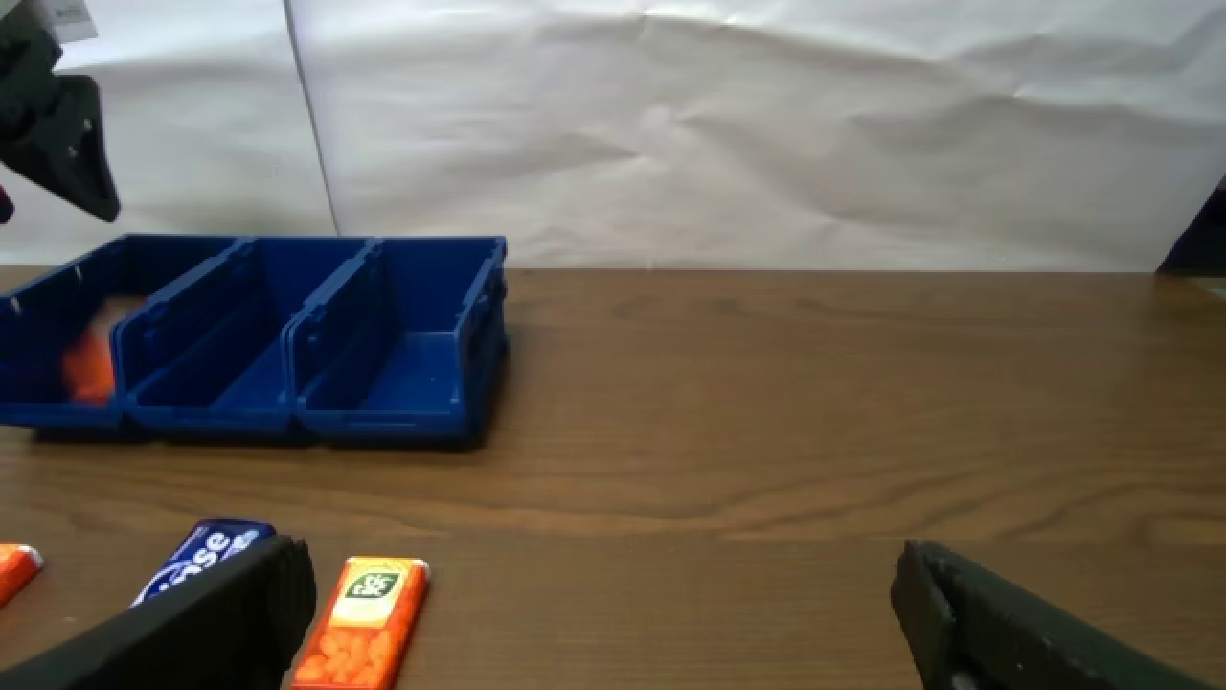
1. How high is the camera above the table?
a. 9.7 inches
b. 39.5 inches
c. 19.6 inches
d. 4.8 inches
a. 9.7 inches
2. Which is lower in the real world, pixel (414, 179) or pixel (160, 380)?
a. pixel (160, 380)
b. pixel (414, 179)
a. pixel (160, 380)
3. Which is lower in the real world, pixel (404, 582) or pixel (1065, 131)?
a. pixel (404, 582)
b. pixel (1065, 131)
a. pixel (404, 582)
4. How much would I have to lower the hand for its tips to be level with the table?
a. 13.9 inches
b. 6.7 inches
b. 6.7 inches
